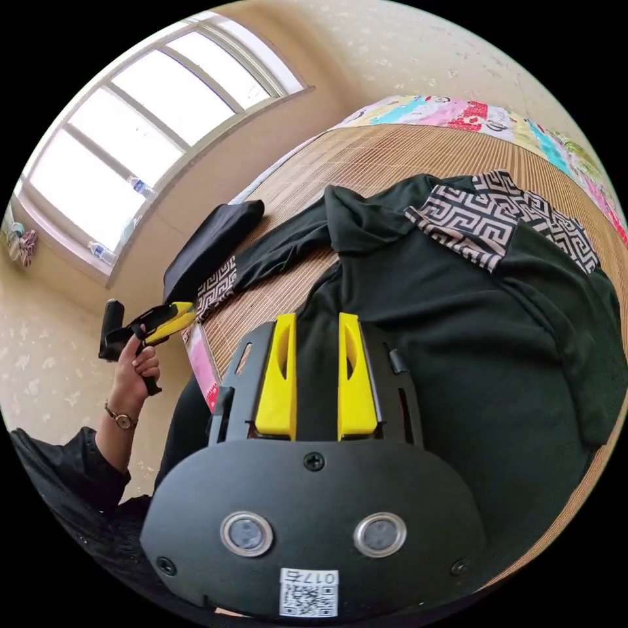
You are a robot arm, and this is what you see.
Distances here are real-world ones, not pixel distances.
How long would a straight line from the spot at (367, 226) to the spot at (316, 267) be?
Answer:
Roughly 0.059 m.
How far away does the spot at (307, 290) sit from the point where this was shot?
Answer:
Roughly 0.156 m.
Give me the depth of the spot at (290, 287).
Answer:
Roughly 0.169 m.
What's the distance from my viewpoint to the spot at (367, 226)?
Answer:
Roughly 0.142 m.
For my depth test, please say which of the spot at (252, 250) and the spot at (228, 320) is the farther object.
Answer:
The spot at (252, 250).
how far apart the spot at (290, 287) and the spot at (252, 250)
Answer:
Roughly 0.107 m.
